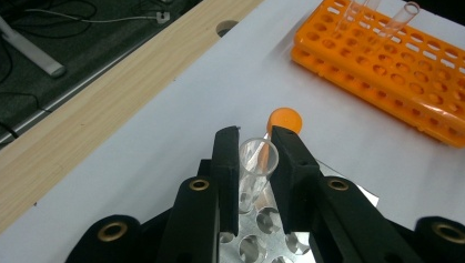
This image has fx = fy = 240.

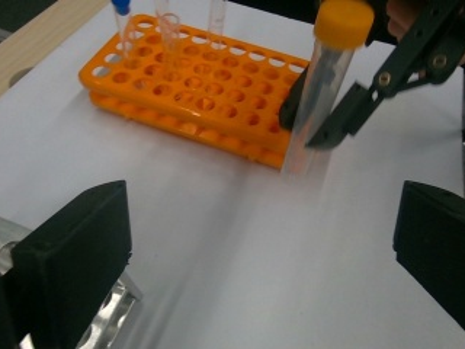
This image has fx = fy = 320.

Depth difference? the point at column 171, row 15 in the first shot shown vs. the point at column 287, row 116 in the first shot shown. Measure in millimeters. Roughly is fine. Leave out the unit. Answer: 1208
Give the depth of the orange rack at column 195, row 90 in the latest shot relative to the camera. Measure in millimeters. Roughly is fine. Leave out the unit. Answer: 305
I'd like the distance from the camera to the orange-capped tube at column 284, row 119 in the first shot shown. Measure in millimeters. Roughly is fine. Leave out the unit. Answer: 149
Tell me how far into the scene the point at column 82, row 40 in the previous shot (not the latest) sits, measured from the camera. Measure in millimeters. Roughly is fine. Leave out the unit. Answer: 1226
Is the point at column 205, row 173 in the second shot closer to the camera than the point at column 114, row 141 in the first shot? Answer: No
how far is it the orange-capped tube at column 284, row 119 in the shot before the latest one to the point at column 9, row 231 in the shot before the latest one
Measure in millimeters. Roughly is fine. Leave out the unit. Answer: 268
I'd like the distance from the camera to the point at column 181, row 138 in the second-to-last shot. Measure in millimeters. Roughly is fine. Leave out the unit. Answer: 277
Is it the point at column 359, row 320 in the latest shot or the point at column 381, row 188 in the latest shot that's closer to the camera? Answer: point at column 359, row 320 in the latest shot
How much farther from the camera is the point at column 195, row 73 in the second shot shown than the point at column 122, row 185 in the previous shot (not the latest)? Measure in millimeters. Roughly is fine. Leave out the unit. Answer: 70
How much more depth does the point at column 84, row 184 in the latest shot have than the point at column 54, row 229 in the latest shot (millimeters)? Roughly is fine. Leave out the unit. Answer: 231
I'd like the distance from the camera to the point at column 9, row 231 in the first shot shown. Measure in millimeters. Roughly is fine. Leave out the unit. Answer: 221
